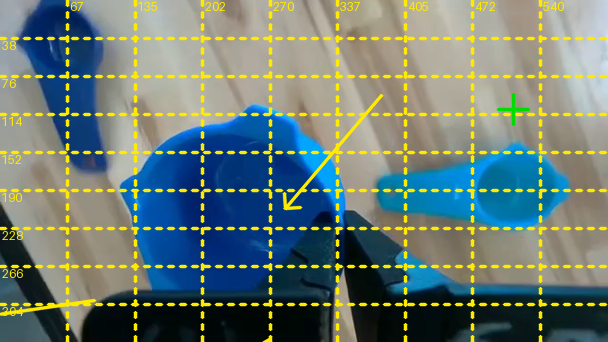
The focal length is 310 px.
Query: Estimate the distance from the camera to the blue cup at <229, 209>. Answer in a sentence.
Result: The blue cup at <229, 209> appears at a camera distance of 13.7 cm.
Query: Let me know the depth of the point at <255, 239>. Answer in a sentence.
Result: Measured from the camera, the point at <255, 239> is 13.8 cm away.
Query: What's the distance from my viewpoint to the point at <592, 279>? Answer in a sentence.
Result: The range from the camera to the point at <592, 279> is 27.6 cm.
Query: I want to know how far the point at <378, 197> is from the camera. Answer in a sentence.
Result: The camera is separated from the point at <378, 197> by 26.4 cm.
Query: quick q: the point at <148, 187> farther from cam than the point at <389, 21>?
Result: No.
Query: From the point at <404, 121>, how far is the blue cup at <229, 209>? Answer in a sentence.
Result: distance from the point at <404, 121> to the blue cup at <229, 209> is roughly 17.8 cm
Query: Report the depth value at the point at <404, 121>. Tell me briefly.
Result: The point at <404, 121> is at a depth of 26.0 cm.
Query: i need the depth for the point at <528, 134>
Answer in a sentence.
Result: The camera's distance to the point at <528, 134> comes out to 26.2 cm.
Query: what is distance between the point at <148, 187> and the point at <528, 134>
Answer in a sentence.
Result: Taking depth into account, the point at <148, 187> and the point at <528, 134> are 29.1 cm apart.
